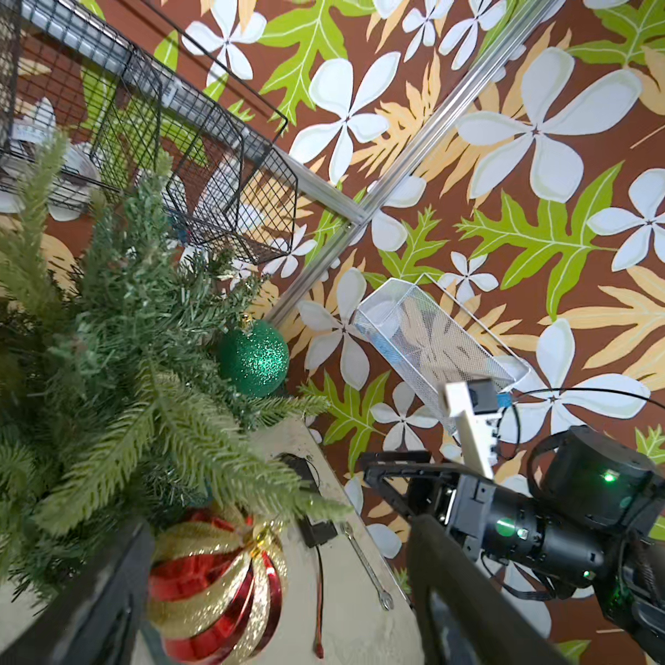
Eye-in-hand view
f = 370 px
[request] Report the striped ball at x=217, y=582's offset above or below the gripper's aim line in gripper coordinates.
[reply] down by 9.1 centimetres
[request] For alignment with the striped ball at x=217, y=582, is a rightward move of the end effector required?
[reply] nope
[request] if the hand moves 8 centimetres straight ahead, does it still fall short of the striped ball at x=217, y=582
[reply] nope
